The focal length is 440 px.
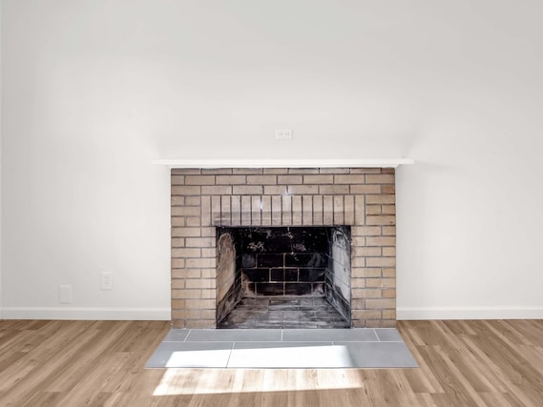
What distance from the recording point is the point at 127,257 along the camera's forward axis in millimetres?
3122

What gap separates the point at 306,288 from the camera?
3484 mm

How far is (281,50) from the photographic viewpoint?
3.02 metres

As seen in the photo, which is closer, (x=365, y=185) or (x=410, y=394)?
(x=410, y=394)

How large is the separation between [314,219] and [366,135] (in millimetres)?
698

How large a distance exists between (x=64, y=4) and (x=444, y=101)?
271 cm

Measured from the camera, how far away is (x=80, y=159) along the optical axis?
10.2 feet

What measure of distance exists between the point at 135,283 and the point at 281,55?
1.88 metres

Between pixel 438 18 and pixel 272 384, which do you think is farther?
pixel 438 18

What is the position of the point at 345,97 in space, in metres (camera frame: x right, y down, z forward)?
(0.51, -0.73, 3.03)

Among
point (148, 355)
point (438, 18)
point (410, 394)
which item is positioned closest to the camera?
point (410, 394)

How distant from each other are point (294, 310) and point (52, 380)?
5.31 ft

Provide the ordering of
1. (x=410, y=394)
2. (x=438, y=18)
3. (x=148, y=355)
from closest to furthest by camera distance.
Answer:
(x=410, y=394) < (x=148, y=355) < (x=438, y=18)

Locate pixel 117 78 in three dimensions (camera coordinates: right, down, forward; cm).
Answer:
(-106, -86, 307)

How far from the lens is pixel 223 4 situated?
302cm

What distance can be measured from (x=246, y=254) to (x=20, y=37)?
223 centimetres

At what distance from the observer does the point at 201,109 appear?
306 centimetres

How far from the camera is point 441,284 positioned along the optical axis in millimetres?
3053

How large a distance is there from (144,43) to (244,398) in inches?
93.7

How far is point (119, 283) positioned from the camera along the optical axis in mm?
3129

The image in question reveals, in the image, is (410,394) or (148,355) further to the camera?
(148,355)

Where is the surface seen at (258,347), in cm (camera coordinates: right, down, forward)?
(-8, 84, 258)

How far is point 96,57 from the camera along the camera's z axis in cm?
308
